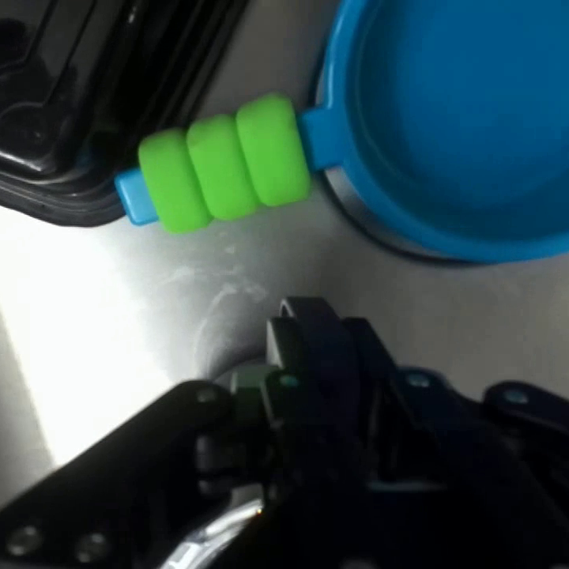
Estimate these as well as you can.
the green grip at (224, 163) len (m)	0.049
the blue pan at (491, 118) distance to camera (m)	0.209
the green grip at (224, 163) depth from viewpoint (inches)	7.1
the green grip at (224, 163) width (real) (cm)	3.2
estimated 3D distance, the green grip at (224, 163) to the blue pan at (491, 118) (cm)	10.4
